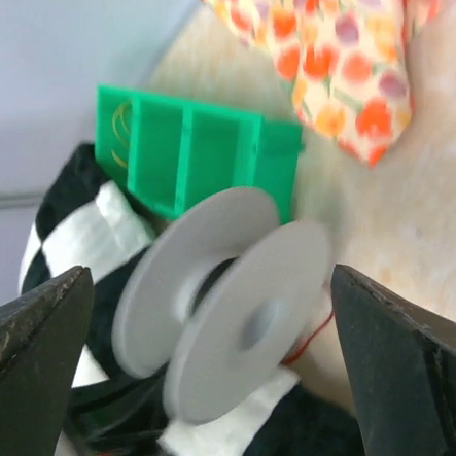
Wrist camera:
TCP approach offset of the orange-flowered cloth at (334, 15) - 12.2 inches
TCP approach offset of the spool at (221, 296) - 3.0 inches
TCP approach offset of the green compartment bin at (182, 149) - 12.9 inches
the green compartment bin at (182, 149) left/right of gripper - left
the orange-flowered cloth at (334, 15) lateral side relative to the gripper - right
